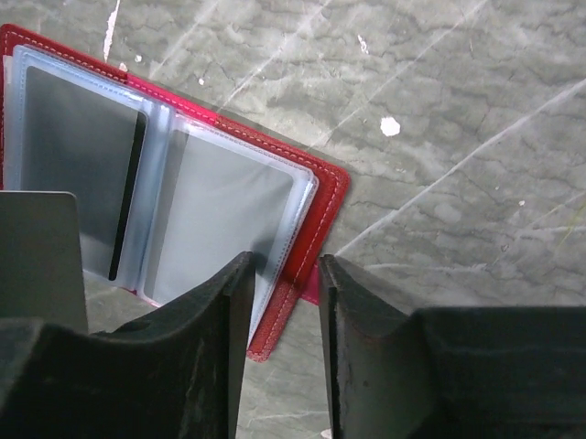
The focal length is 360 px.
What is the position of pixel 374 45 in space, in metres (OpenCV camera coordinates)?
(0.026, -0.060, 0.124)

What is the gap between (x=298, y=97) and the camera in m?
0.136

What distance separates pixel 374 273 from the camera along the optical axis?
15.3 centimetres

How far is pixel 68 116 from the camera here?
0.490 feet

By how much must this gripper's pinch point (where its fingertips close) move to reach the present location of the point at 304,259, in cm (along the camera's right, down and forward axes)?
(0.5, 0.2, 0.7)

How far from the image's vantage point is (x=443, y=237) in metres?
0.141

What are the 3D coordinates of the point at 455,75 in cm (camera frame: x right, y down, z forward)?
(5.3, -4.8, 12.2)

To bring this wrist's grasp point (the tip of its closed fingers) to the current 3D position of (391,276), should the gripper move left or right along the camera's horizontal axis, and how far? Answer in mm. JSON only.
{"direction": "right", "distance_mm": 42}

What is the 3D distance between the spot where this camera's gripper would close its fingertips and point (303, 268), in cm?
1.1

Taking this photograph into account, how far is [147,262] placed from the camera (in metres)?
0.168

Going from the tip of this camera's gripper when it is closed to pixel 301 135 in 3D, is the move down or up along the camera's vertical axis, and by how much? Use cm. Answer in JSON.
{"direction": "up", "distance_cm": 4.9}

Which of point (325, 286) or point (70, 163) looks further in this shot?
point (70, 163)

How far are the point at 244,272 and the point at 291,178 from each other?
43 mm

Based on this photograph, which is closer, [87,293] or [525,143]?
[525,143]

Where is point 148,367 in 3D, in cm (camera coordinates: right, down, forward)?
(-2.0, 2.0, 4.8)

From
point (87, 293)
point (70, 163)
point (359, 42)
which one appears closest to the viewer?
point (359, 42)

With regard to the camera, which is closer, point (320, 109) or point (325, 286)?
point (325, 286)

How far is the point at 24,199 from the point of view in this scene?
114 millimetres

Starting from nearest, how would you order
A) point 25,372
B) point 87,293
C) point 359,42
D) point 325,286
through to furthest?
point 25,372 → point 325,286 → point 359,42 → point 87,293

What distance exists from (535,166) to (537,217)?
19mm

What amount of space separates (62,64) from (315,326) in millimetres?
158

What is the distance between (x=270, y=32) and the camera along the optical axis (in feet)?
0.429

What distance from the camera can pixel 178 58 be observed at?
5.59 inches

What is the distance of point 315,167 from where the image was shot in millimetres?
142

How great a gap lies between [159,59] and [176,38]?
11 mm

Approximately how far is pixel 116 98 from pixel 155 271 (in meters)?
0.078

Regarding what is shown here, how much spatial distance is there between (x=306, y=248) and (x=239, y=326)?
58 millimetres
